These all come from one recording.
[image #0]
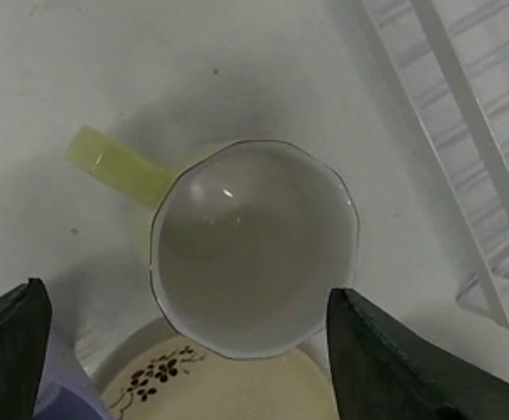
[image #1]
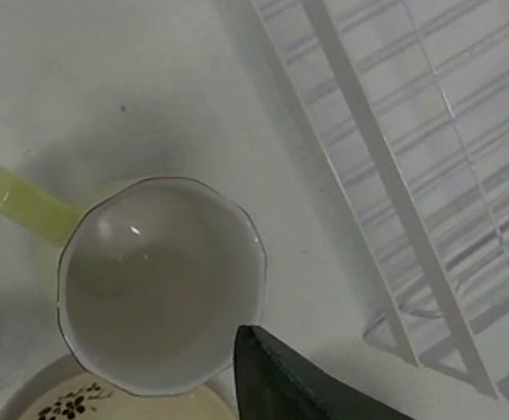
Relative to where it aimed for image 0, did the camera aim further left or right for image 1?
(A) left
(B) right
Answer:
(B)
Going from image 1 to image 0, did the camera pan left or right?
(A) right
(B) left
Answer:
(B)
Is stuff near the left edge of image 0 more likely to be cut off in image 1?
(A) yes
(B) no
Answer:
(A)
